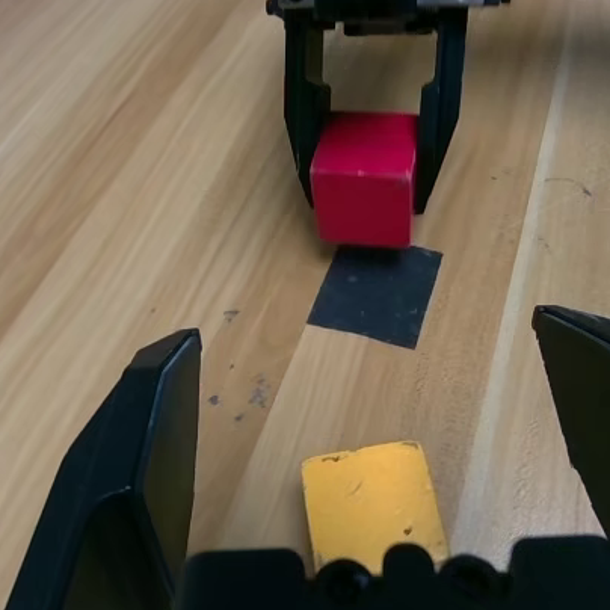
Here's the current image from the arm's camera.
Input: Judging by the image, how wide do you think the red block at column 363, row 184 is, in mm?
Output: Looks like 43 mm.
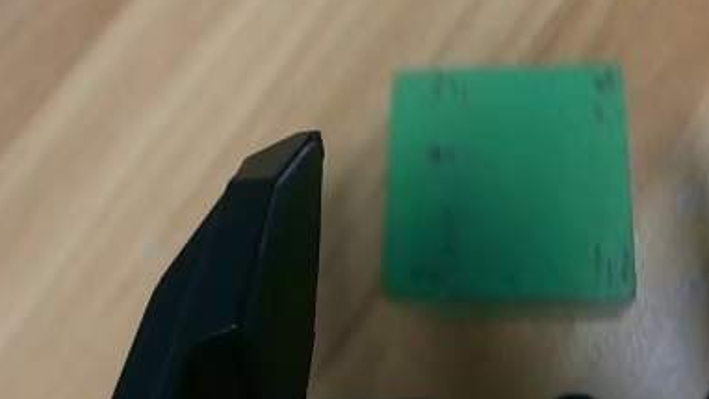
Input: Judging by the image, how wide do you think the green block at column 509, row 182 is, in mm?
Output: Looks like 41 mm.
